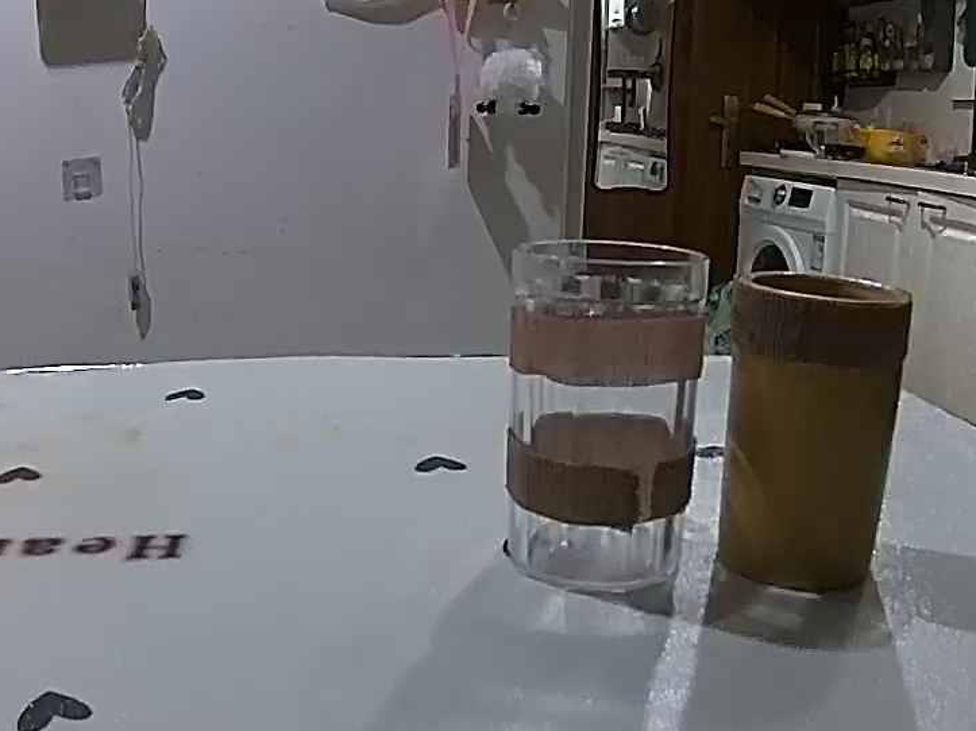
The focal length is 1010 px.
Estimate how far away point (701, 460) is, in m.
0.553
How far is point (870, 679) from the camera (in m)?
0.334
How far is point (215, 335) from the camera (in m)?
1.293
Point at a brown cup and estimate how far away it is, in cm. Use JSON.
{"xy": [817, 349], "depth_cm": 36.9}
